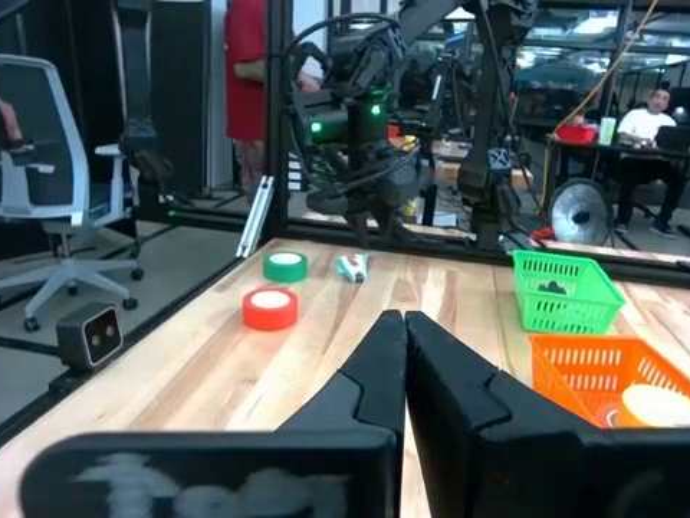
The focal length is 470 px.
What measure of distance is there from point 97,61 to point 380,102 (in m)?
2.76

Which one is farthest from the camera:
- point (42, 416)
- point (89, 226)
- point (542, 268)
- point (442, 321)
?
point (89, 226)

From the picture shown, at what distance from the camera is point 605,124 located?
332.4 centimetres

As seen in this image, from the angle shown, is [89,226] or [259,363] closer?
[259,363]

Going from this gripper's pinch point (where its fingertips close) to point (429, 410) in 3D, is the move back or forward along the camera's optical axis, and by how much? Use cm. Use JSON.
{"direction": "back", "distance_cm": 2.6}

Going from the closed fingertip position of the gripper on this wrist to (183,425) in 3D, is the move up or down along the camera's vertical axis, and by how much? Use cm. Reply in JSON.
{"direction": "down", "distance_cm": 11.1}

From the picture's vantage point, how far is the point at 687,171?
3.44 m

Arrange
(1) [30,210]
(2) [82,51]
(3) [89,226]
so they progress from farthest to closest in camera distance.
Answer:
1. (2) [82,51]
2. (3) [89,226]
3. (1) [30,210]

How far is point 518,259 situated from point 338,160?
0.28 meters

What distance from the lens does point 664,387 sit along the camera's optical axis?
1.255 feet

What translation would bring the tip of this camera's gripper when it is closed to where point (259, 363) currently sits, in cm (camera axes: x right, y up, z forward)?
(-9.7, -8.2, 34.8)

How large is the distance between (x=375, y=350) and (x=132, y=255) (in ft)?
10.02

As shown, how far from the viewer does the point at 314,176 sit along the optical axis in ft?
1.96

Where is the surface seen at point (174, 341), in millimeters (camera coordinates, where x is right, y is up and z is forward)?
(-173, -84, 485)

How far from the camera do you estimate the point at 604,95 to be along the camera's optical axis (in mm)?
3539

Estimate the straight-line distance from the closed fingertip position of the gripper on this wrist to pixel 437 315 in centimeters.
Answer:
47.5

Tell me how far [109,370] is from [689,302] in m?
0.73

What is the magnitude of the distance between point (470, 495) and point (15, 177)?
2.17 meters

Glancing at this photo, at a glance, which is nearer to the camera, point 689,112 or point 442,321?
point 442,321

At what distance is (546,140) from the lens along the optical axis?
3488mm

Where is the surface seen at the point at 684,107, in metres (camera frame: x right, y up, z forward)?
(2.615, 1.167, 3.460)

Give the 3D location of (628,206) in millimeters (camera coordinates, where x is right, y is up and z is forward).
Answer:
(2172, 402, 3475)

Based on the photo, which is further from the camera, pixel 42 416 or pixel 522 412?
pixel 42 416

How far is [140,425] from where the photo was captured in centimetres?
36.9

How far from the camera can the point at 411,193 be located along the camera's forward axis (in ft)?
1.95

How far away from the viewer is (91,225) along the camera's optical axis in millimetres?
2036

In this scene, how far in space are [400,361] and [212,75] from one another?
376.1cm
